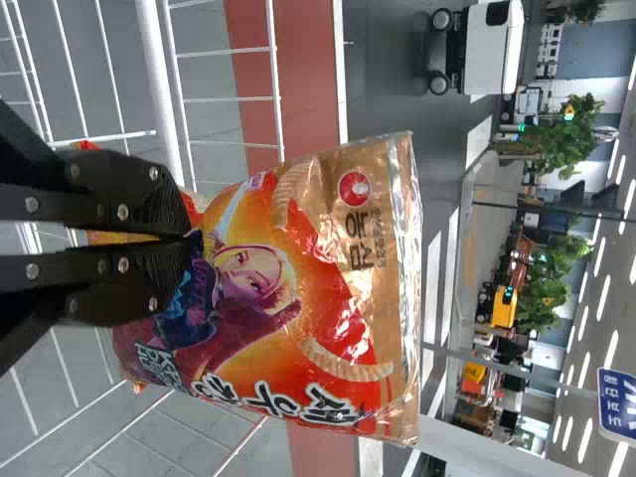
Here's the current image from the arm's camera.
Operator: Which is further into the scene, the spot at pixel (514, 109) or the orange snack bag at (333, 298)?
Robot: the spot at pixel (514, 109)
Operator: Which is further into the scene, the spot at pixel (380, 296) or the spot at pixel (457, 192)?
Robot: the spot at pixel (457, 192)
Operator: Which is further into the scene, the spot at pixel (337, 358) or the spot at pixel (498, 142)?
Robot: the spot at pixel (498, 142)
Operator: Which is further into the scene, the spot at pixel (471, 157) or the spot at pixel (140, 274)?
Robot: the spot at pixel (471, 157)
